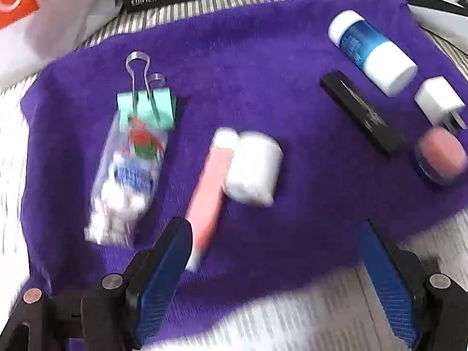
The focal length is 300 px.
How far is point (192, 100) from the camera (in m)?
0.216
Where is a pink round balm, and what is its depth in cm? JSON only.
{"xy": [443, 153], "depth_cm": 16.8}
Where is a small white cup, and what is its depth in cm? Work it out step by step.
Location: (254, 168)
Opposite edges: (246, 204), (261, 133)
Span in pixels = √((261 − 246)² + (204 − 133)²) = 73 px
True span ≈ 4.3 cm
Distance = focal length × true span ÷ span in pixels = 300 × 4.3 ÷ 73 = 17.7 cm
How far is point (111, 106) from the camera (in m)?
0.206
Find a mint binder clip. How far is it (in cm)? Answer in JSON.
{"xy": [146, 105], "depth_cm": 19.2}
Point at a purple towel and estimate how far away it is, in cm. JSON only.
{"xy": [262, 80], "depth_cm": 22.9}
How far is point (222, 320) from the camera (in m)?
0.143
